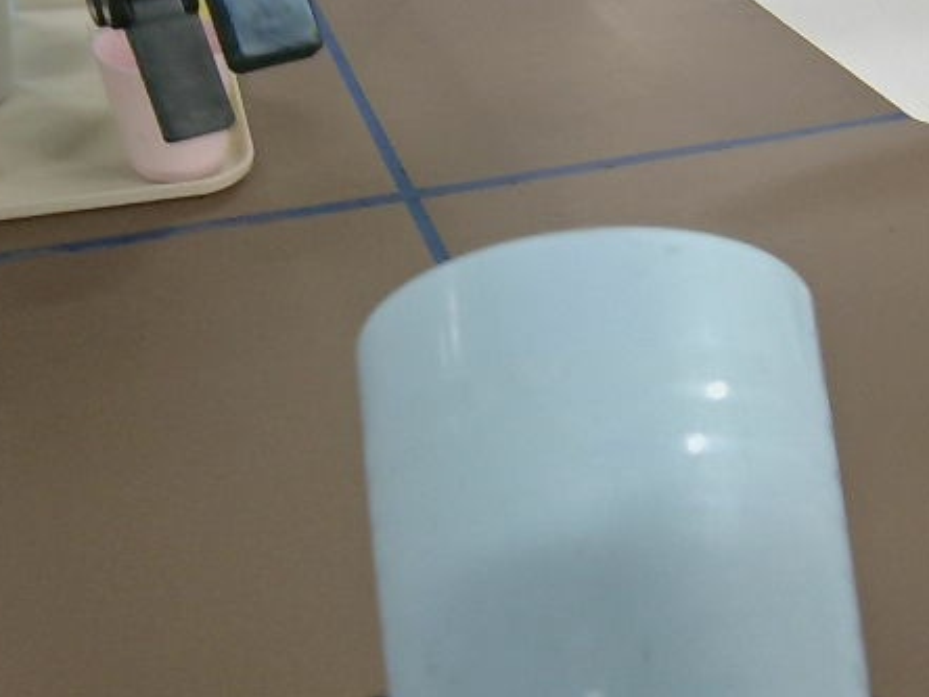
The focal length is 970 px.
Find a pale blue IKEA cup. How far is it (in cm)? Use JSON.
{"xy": [605, 471], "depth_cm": 10.1}
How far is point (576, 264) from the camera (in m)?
0.110
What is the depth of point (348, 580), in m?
0.384
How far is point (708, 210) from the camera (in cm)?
61.7
